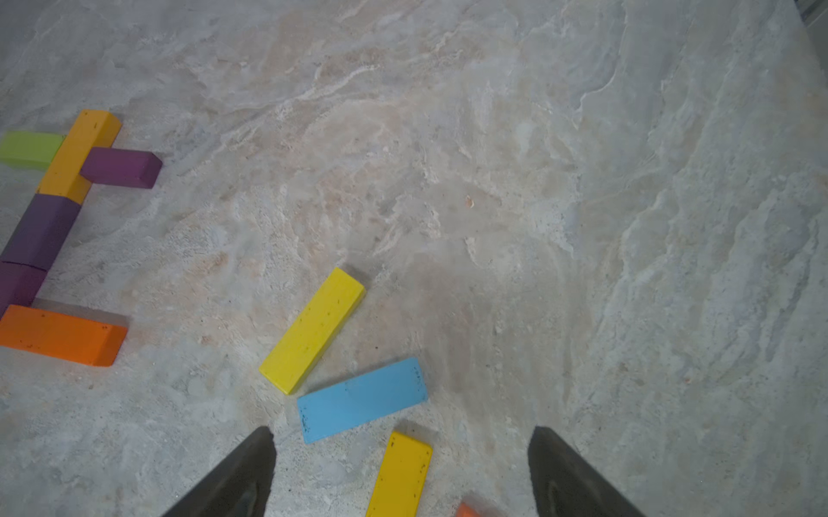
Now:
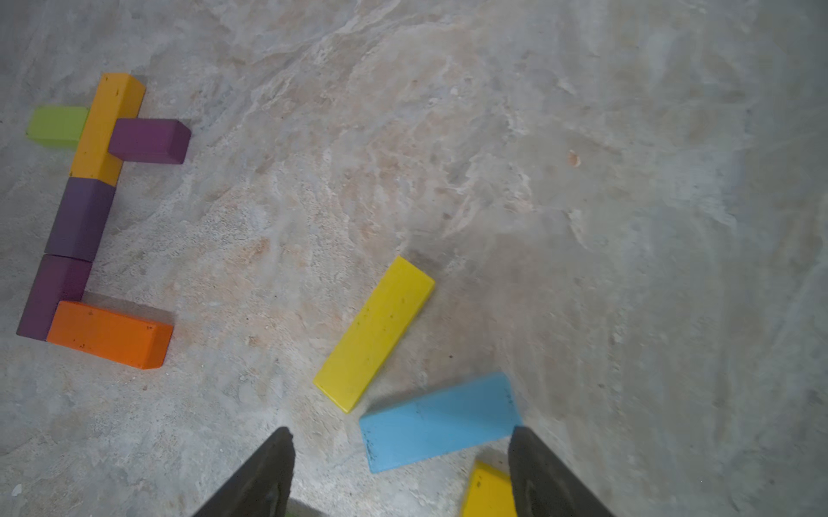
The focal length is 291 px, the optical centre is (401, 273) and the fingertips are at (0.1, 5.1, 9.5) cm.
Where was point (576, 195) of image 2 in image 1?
[471, 227]
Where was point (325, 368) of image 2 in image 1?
[270, 359]
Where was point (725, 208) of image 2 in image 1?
[566, 239]
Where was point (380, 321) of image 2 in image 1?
[319, 317]
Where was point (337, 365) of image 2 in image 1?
[280, 356]
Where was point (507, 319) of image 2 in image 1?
[420, 317]
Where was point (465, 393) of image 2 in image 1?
[386, 375]
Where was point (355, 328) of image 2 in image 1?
[298, 324]
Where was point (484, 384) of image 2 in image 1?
[399, 365]
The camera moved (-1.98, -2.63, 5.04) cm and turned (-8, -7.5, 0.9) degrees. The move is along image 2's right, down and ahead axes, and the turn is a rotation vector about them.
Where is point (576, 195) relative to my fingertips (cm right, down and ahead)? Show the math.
Match in image 1: (471, 227)
Lens distortion: small
Without the rotation = (471, 227) rotated by (8, 7.5, -0.9) degrees = (515, 180)
Parallax in x = 515 - 576 = -61 px
Pixels from centre = 515 - 401 = 114 px
Depth = (focal length * move right - pixels from centre * move ahead) / parallax = (291 * (-1.98) - 114 * 5.04) / (-61) = (-576.18 - 574.56) / (-61) = -1150.74 / (-61) = 18.9 cm
Right of the camera ~ 11.4 cm
Down from the camera ~ -4.8 cm
Offset = (right, down, depth) - fingertips = (11.4, -4.8, 18.9) - (0.1, 5.1, 9.5) = (11.3, -9.9, 9.4) cm
Between the fingers? no
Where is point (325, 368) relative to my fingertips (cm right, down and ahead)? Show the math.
Match in image 1: (270, 359)
Lens distortion: small
Without the rotation = (270, 359) rotated by (8, 7.5, -0.9) degrees = (318, 315)
Parallax in y = 315 - 368 = -53 px
Pixels from centre = 315 - 273 = 42 px
Depth = (focal length * move down - pixels from centre * move ahead) / parallax = (291 * (-2.63) - 42 * 5.04) / (-53) = (-765.33 - 211.68) / (-53) = -977.01 / (-53) = 18.4 cm
Right of the camera ~ -4.8 cm
Down from the camera ~ 5.6 cm
Offset = (right, down, depth) - fingertips = (-4.8, 5.6, 18.4) - (0.1, 5.1, 9.5) = (-4.9, 0.5, 8.9) cm
Between the fingers? no
